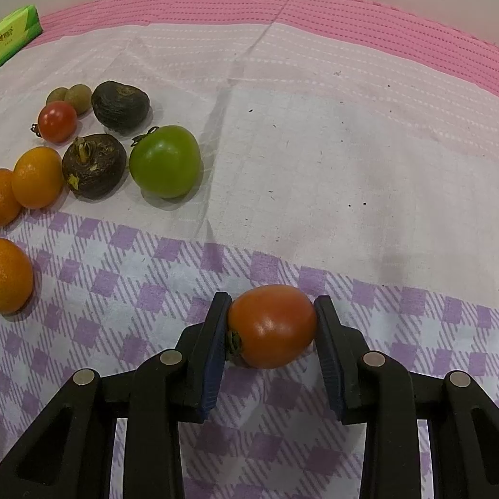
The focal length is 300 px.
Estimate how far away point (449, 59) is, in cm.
25.4
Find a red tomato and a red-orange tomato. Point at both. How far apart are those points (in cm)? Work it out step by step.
Red tomato: pixel (55, 126), depth ≈ 15.6 cm
Red-orange tomato: pixel (273, 320), depth ≈ 9.8 cm
Offset in the image plane ≈ 18.2 cm
Depth offset = 15.6 - 9.8 = 5.8 cm
Straight-line distance = √(offset in the image plane² + depth offset²) = √(18.2² + 5.8²) = 19.1 cm
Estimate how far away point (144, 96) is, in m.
0.168
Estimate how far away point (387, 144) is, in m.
0.175
